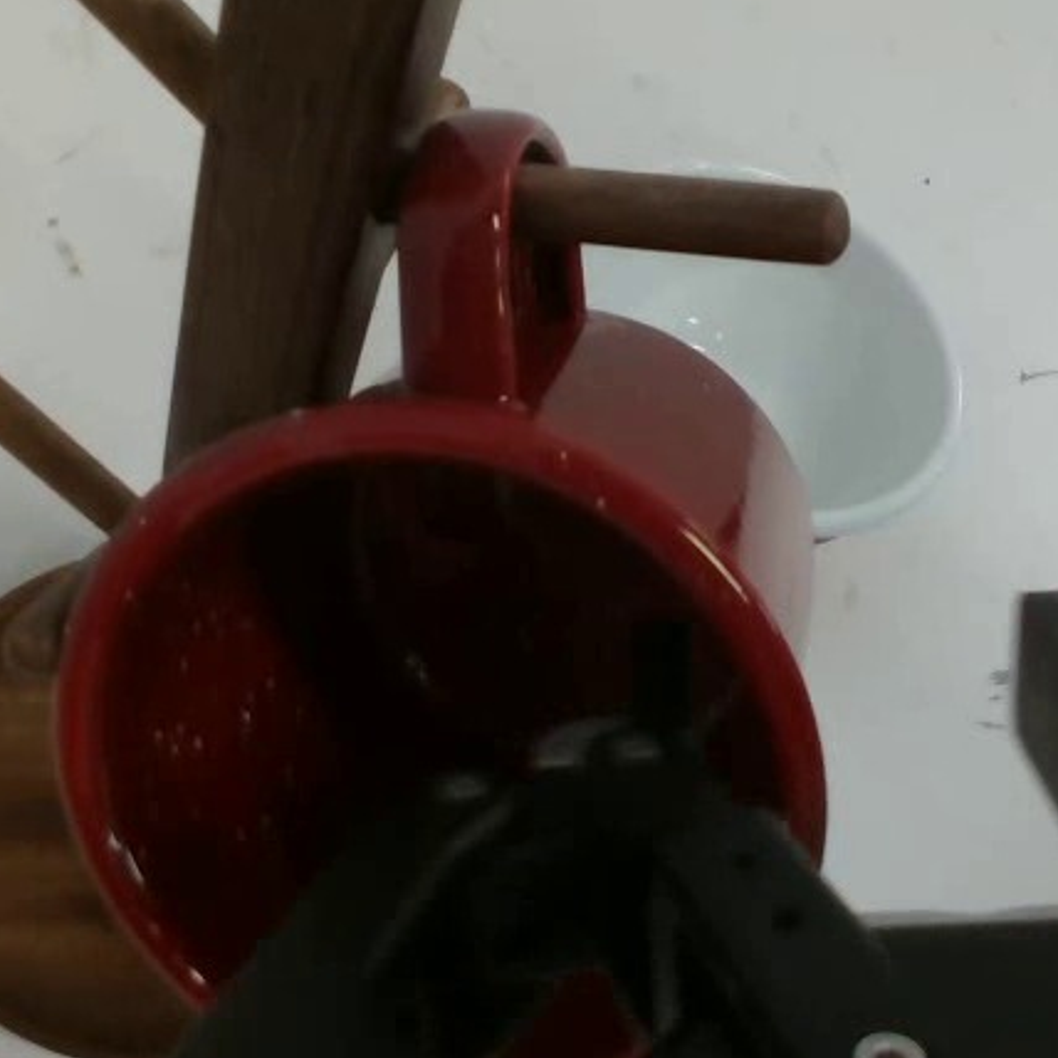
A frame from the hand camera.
How long is the peg at <678, 213> at its longest point? Report lengths in metres.
0.041m

